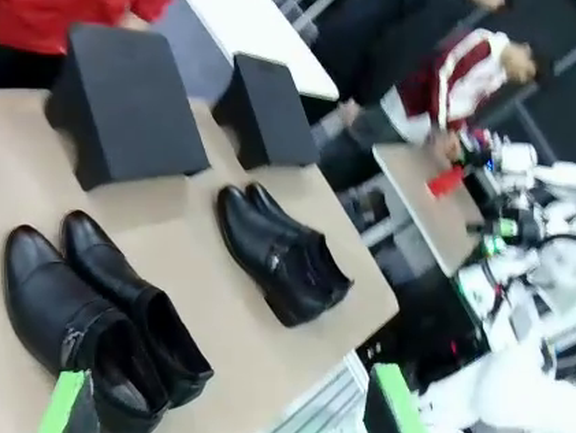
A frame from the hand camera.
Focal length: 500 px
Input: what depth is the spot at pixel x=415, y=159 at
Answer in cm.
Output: 241.2 cm
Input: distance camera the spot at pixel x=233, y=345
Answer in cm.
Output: 70.7 cm
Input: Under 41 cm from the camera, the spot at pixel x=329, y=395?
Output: No
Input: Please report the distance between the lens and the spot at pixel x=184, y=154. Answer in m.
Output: 0.748 m
